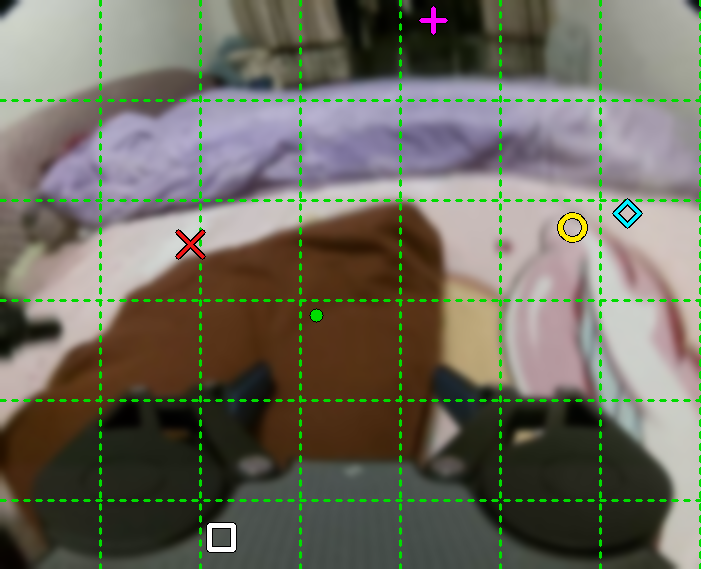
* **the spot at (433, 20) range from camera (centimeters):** 222.9
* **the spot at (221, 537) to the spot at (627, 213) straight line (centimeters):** 51.7
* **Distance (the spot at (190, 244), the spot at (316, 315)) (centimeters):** 35.5
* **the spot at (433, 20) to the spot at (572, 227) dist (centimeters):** 317.0
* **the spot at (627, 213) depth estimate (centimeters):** 32.6
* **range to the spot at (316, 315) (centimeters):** 16.7
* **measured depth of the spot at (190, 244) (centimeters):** 43.5
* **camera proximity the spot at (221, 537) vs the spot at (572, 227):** spot at (221, 537)
